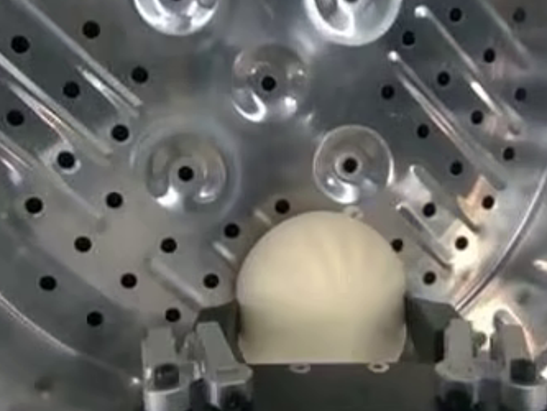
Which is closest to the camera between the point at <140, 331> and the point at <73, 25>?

The point at <73, 25>.

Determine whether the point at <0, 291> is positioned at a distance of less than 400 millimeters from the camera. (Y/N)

Y.

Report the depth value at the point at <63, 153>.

224 millimeters.

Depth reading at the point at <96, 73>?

218 millimeters.

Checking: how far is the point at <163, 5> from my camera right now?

214 millimeters.

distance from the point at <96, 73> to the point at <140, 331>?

113 millimeters.

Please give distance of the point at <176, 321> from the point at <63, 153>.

87 millimeters.

